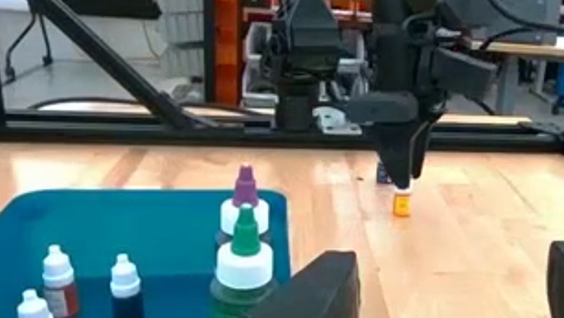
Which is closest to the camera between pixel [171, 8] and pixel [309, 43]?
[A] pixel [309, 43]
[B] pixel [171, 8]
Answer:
A
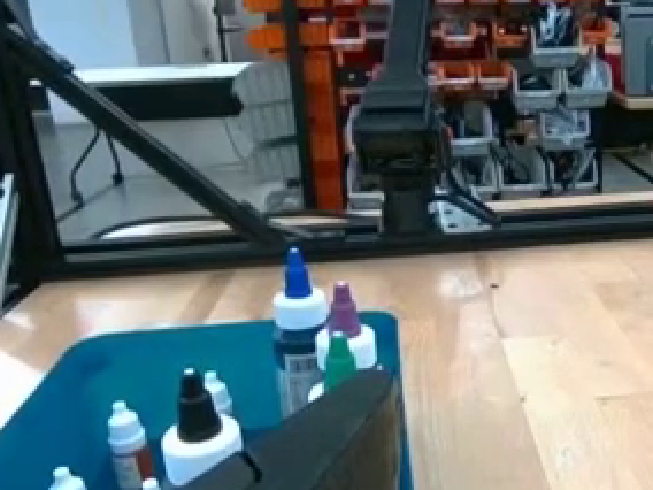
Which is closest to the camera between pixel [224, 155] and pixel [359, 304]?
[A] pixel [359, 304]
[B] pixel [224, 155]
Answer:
A
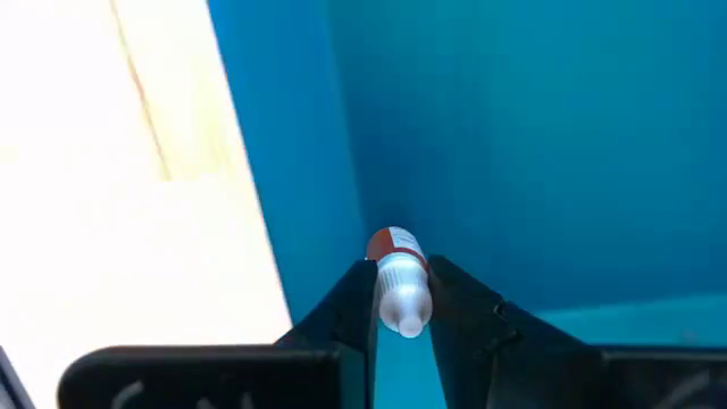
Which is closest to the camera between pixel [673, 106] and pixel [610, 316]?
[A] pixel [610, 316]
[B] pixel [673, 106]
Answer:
B
